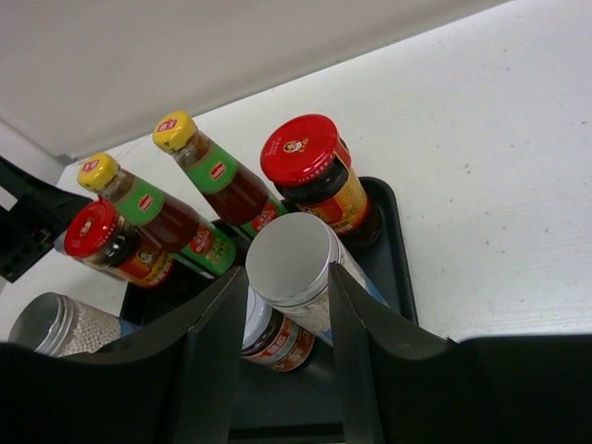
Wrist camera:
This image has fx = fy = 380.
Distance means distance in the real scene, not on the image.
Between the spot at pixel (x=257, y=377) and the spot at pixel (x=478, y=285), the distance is 214 mm.
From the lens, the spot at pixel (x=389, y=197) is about 362 mm away.
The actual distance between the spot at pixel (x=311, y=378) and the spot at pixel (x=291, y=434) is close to 47 mm.
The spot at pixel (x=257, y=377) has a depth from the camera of 352 mm.
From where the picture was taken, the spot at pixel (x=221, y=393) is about 98 mm away.
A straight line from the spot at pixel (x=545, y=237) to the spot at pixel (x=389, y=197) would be 134 mm long.
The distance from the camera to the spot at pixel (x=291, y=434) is 301 mm.
